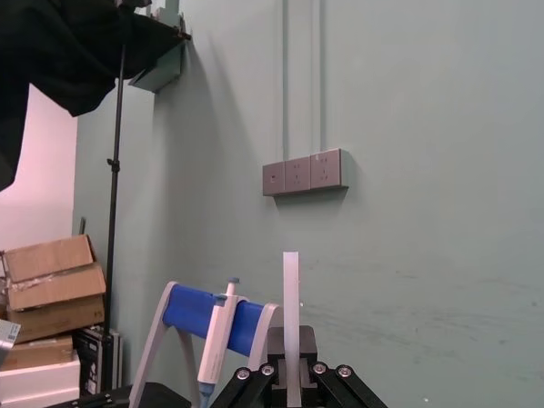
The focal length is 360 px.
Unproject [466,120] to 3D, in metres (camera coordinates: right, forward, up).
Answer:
(0.362, 0.669, 0.156)

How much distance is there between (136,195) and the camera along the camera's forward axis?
1.687 metres

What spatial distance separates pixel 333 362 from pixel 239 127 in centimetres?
73.8

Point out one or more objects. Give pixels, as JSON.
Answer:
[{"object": "rod", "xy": [292, 303]}]

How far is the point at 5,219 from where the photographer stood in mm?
2188

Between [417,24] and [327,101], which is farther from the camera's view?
[327,101]

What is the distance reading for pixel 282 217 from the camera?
985mm

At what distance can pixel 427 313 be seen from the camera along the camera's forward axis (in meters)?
0.687

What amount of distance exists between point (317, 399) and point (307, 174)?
0.758 m

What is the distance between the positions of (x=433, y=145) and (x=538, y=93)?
0.180 m

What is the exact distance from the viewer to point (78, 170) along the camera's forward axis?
2.393m

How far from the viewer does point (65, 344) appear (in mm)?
1559

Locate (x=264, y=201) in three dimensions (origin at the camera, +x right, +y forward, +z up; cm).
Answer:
(-2.2, 104.3, 0.8)

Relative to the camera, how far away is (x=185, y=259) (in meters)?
1.333

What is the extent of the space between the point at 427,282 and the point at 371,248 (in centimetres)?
13.5

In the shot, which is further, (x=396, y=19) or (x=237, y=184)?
(x=237, y=184)

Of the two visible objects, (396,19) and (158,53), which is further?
(158,53)

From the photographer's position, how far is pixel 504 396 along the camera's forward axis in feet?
1.922
